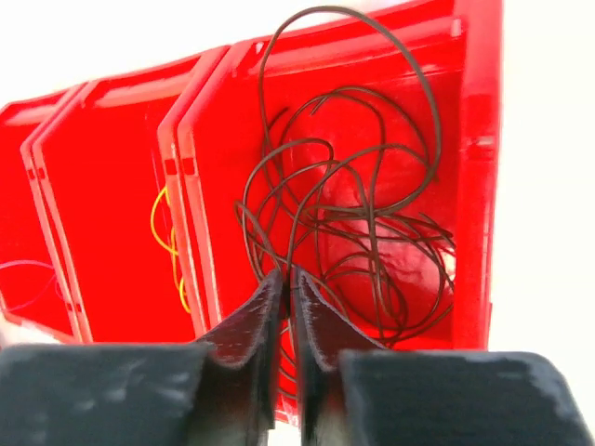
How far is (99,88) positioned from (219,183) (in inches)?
5.21

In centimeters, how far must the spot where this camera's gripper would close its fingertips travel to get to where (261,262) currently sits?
4.4

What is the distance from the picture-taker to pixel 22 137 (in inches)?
11.51

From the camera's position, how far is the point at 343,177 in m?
0.20

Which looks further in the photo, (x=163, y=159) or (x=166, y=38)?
(x=166, y=38)

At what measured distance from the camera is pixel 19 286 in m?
0.30

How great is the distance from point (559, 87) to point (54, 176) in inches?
10.34

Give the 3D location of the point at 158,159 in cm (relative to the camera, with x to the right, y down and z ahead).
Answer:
(-10.2, -4.9, 26.8)

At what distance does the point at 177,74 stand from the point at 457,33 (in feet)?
0.46

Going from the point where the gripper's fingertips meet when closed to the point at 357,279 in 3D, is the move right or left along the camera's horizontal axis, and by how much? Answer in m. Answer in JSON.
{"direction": "right", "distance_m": 0.040}

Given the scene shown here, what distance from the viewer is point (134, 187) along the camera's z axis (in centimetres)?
26.0

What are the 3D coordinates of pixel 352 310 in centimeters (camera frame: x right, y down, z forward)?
(3.4, 5.3, 22.6)

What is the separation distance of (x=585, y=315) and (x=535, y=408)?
178 millimetres

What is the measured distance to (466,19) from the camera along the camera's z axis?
0.396 ft

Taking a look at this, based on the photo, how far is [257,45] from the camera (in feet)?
0.56

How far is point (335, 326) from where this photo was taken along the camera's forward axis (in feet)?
0.29

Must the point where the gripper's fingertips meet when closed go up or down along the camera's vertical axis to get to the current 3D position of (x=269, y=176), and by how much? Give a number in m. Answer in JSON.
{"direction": "up", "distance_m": 0.047}

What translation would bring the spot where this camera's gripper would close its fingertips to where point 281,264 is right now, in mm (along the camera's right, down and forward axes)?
(-5, 1, 56)

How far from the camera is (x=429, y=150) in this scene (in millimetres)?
177

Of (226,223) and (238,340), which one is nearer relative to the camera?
(238,340)

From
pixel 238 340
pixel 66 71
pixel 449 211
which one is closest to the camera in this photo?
pixel 238 340

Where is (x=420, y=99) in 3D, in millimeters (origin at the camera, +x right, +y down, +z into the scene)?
(59, -60, 172)

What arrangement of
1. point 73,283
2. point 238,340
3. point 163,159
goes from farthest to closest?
point 73,283
point 163,159
point 238,340

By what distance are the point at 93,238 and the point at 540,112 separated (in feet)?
0.84

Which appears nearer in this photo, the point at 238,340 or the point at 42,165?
the point at 238,340

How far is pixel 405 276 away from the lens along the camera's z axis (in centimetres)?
20.3

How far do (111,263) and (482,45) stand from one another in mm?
244
